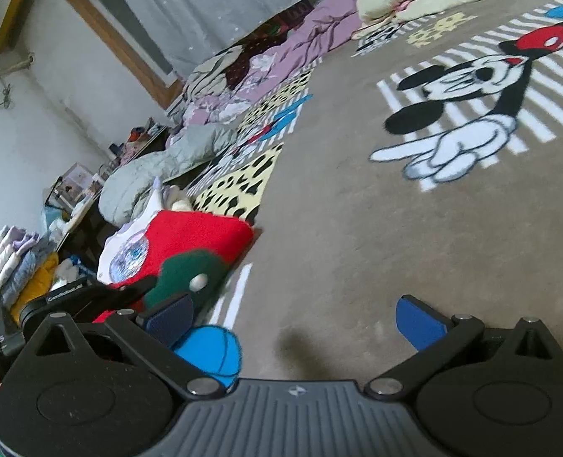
[request] What is the depth value of the white printed T-shirt at pixel [130, 249]?
[reply] The white printed T-shirt at pixel [130, 249] is at a depth of 19.1 inches.
[request] closer to camera: the white pompom at pixel [198, 282] or the surface at [375, 451]?
[reply] Depth-wise, of the white pompom at pixel [198, 282] and the surface at [375, 451], the nearer is the surface at [375, 451].
[request] How far is the surface at [459, 335] from where the picture was taken?
[reply] The surface at [459, 335] lies at roughly 2.9 inches from the camera.
[request] Roughly how far is the white printed T-shirt at pixel [130, 249] from the red knit garment at pixel [198, 236] in the actual scene?
[reply] In the real scene, the white printed T-shirt at pixel [130, 249] and the red knit garment at pixel [198, 236] are separated by 9.7 inches, point to point.
[request] Pick the nearer of the surface at [415, 49] and the red knit garment at pixel [198, 236].
[reply] Of the red knit garment at pixel [198, 236] and the surface at [415, 49], the one nearer the lens is the red knit garment at pixel [198, 236].
[request] In this image, is the surface at [511, 308] over 3 inches away from the camera? (Y/N)
[reply] Y.
[request] Which is at less depth: the surface at [480, 232] or the surface at [37, 200]?
[reply] Depth-wise, of the surface at [480, 232] and the surface at [37, 200], the nearer is the surface at [480, 232].
[request] how about the surface at [351, 118], is it farther than 10 inches from the camera
(Y/N)
[reply] Y.
